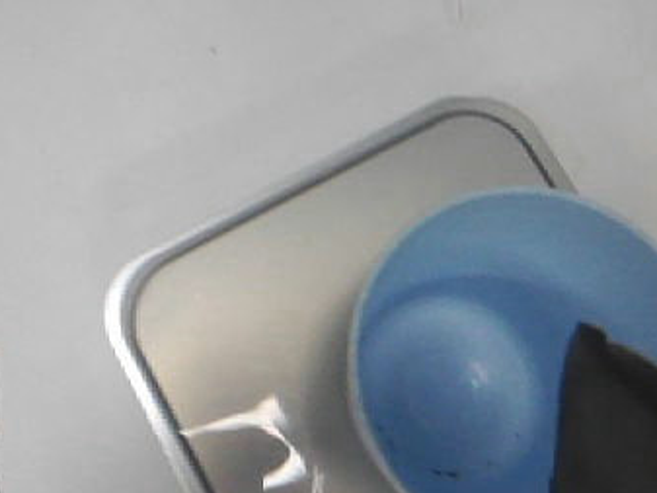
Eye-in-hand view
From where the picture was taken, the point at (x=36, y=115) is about 31.4 cm away.
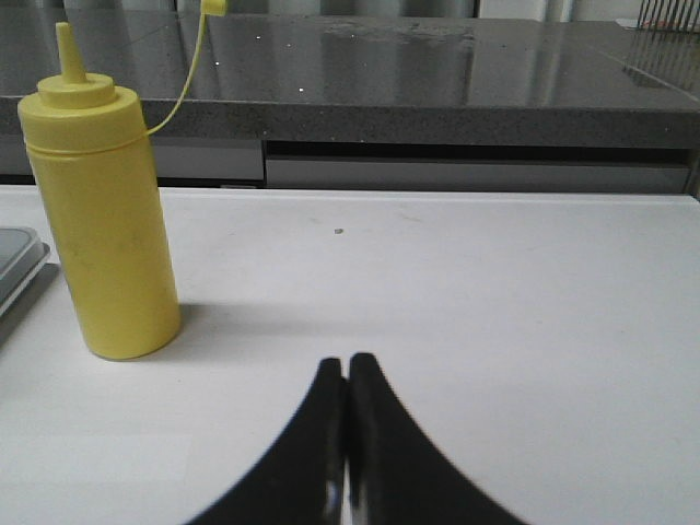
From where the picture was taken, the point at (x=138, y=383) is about 33.2 cm away.
